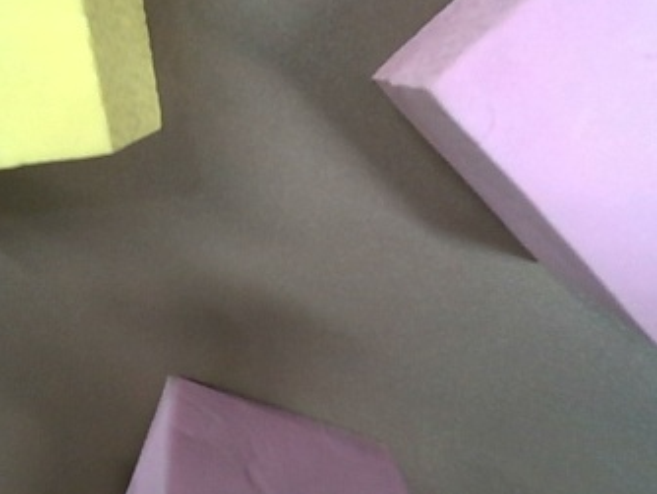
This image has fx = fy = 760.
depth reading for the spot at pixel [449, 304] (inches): 8
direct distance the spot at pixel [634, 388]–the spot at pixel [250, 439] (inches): 4
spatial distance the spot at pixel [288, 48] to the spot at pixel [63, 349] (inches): 4
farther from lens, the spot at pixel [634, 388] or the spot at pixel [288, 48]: spot at pixel [634, 388]
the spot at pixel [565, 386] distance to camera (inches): 8
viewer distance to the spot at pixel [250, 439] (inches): 7
